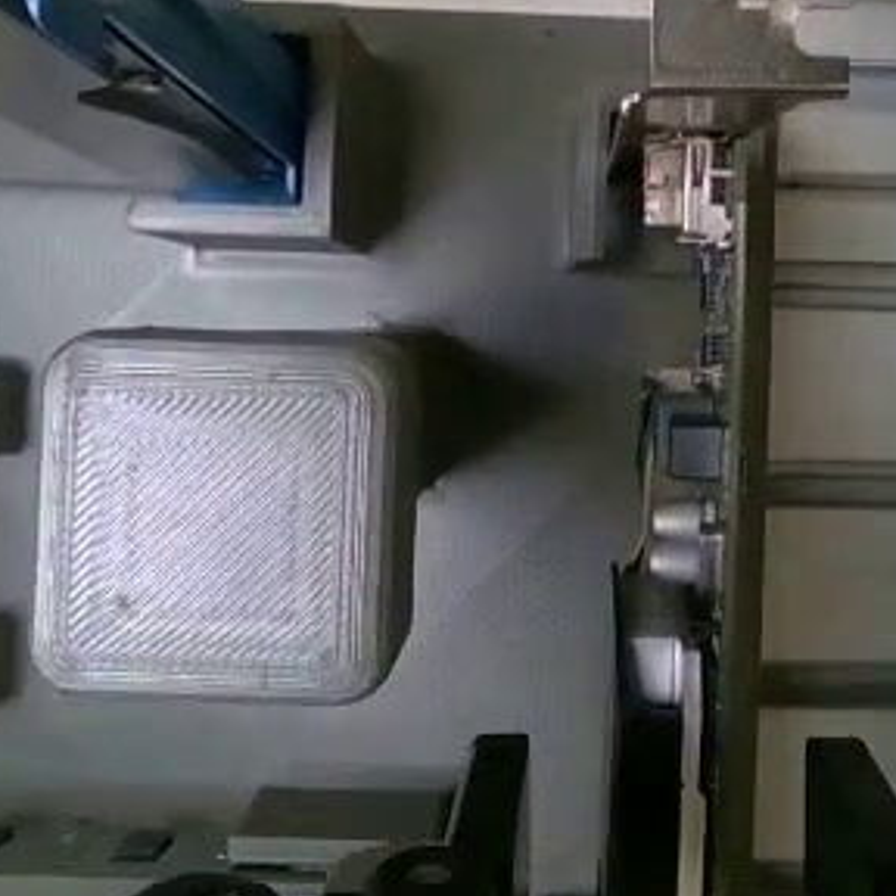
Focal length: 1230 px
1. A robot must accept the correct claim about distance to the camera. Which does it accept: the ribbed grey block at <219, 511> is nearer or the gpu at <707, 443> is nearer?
The ribbed grey block is nearer.
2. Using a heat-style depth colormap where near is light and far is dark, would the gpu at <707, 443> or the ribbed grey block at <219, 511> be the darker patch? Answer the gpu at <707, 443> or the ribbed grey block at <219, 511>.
The gpu.
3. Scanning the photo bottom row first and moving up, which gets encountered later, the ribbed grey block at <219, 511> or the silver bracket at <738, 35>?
The silver bracket.
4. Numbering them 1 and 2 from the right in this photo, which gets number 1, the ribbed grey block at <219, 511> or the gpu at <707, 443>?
The gpu.
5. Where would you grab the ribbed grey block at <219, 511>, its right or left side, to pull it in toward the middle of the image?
Right.
